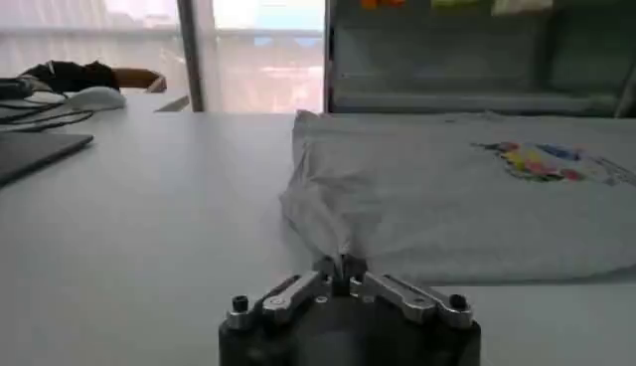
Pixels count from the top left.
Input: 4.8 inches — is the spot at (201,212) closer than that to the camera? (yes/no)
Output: no
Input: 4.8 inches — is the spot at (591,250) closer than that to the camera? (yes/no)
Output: no
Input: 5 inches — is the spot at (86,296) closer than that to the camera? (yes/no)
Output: no
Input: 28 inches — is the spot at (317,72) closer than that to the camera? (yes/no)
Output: no
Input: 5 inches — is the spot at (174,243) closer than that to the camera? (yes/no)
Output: no
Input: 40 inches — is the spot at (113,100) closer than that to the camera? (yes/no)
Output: yes
